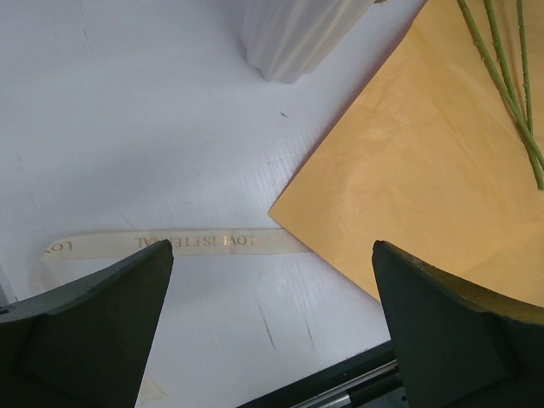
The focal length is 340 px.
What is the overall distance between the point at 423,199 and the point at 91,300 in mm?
342

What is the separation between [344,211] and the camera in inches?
13.45

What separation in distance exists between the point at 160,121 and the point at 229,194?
9.2cm

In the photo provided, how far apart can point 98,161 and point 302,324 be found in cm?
25.2

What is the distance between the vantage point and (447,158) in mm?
361

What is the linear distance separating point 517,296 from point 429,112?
23.7cm

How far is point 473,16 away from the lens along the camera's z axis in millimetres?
366

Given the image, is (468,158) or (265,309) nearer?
(265,309)

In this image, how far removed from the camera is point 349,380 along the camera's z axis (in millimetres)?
358

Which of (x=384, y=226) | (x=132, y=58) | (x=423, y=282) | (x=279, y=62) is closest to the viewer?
(x=423, y=282)

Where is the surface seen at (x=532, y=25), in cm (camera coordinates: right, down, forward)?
(29.0, -19.9, 37.7)

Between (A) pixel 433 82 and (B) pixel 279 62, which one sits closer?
(B) pixel 279 62

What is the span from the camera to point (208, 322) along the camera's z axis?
1.081 ft

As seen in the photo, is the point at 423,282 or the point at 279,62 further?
the point at 279,62

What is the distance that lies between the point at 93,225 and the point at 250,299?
0.534 feet

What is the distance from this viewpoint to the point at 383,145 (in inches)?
13.61

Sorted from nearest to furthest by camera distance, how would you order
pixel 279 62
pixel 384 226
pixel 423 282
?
1. pixel 423 282
2. pixel 279 62
3. pixel 384 226

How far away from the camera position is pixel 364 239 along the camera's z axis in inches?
13.64

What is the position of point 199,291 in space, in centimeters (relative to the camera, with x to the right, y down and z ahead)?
(-7.0, 8.4, 32.7)

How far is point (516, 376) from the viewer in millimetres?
60

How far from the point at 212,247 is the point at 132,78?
17.1 centimetres

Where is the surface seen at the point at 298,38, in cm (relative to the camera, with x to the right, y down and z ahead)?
(1.9, -11.6, 23.8)

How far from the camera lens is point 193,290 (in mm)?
326
